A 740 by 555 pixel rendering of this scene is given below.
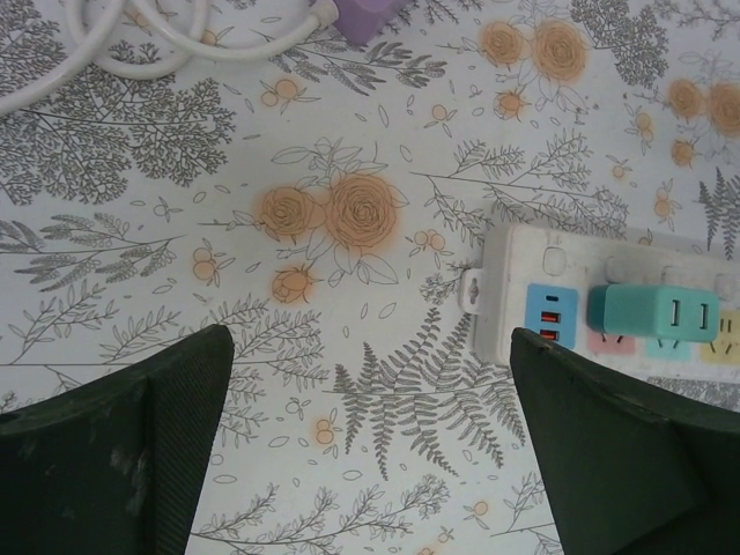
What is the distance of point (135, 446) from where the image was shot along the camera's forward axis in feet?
0.290

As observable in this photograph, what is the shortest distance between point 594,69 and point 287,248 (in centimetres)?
23.7

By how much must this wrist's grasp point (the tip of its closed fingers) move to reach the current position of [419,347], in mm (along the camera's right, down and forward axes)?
(30, 21, 112)

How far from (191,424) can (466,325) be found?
7.35 inches

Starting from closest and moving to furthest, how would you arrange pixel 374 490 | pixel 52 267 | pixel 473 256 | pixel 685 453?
pixel 685 453, pixel 52 267, pixel 374 490, pixel 473 256

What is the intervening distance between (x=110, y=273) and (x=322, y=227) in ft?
0.356

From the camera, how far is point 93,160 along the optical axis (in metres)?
0.221

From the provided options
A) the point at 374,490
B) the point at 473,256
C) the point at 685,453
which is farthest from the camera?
the point at 473,256

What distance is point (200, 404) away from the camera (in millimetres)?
121

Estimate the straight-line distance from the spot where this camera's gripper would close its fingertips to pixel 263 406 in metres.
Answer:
0.115

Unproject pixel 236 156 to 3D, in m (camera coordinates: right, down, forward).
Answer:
(-0.068, -0.064, 0.238)

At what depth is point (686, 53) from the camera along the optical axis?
1.052 feet

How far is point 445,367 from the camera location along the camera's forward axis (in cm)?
26.5

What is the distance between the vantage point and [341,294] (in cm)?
25.1

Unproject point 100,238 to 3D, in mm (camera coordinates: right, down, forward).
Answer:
(-130, -19, 220)

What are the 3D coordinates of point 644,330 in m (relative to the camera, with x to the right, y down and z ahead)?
(0.136, 0.025, 0.218)

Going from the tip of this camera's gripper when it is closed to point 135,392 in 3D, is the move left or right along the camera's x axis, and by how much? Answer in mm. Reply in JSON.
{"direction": "left", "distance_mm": 47}

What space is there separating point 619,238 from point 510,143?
0.100m

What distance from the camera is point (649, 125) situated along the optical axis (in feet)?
1.018

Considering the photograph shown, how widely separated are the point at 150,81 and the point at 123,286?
10.5 centimetres

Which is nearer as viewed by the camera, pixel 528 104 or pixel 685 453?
pixel 685 453

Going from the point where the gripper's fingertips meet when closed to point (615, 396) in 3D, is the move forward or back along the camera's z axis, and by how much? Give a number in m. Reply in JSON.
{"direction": "back", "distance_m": 0.062}

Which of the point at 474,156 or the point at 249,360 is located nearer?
the point at 249,360

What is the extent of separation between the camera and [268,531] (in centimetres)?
23.7

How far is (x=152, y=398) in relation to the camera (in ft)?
0.310

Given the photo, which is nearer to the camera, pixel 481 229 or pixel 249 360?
pixel 249 360

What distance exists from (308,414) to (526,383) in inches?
5.62
